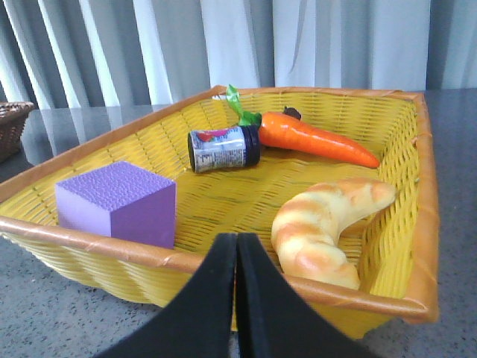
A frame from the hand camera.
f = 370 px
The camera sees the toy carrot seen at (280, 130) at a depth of 0.42m.
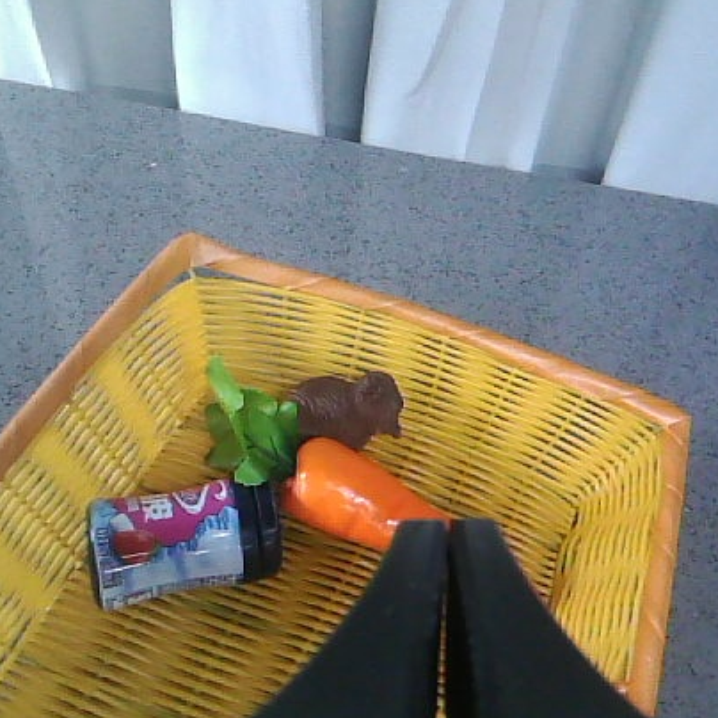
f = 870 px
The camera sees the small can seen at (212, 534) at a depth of 0.38m.
